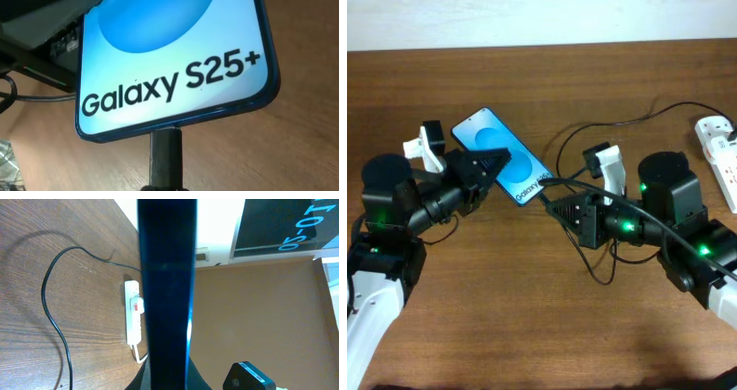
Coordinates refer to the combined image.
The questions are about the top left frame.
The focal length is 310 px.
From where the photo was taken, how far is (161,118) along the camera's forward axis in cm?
10.4

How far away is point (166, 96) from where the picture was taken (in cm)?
10.6

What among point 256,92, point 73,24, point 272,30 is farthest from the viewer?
point 272,30

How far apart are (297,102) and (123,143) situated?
0.282 metres

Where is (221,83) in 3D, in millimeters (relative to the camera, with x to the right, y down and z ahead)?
(16, -4, 98)

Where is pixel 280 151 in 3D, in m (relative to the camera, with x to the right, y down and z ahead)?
(0.116, 0.058, 0.326)

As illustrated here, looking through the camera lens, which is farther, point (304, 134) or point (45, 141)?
point (45, 141)

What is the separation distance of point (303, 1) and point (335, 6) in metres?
0.042

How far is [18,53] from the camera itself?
15.4 centimetres

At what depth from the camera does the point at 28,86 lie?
859 millimetres

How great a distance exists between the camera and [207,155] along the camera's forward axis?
38.6cm

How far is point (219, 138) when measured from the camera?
384mm

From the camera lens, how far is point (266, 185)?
322 millimetres

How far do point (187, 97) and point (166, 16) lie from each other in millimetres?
35

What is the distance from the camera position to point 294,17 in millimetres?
382

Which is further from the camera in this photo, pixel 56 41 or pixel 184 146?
pixel 184 146

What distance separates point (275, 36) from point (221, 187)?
19.6cm
